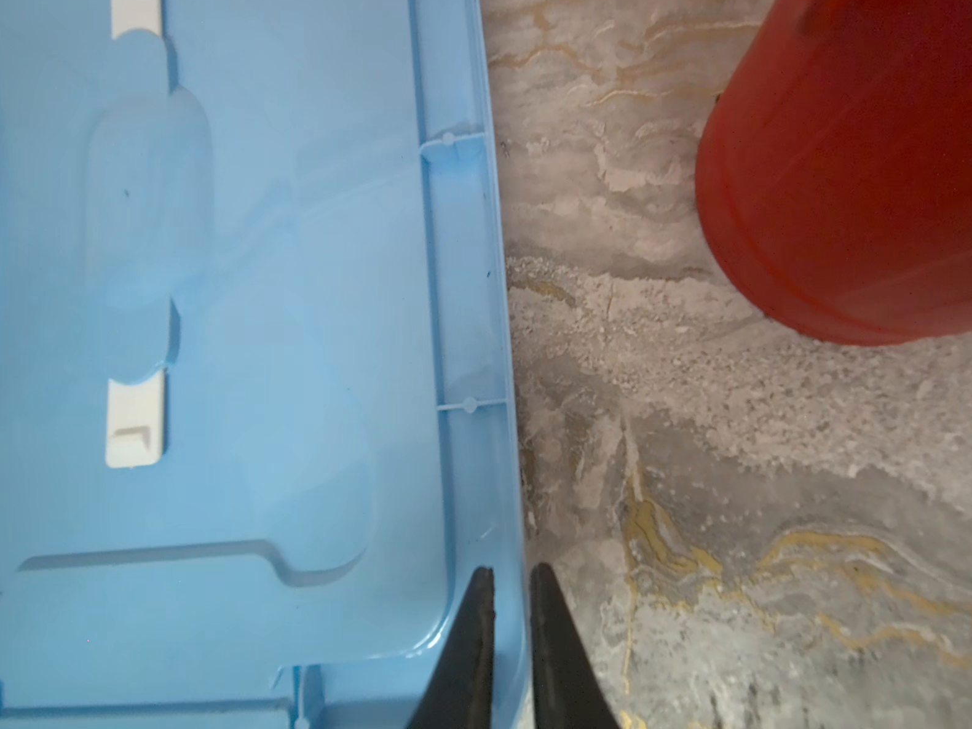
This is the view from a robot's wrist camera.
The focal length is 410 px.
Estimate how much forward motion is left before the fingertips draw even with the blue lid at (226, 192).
7.7cm
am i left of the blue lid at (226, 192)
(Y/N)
N
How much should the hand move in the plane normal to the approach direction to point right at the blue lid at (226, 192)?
left: 8.8cm, up: 7.2cm
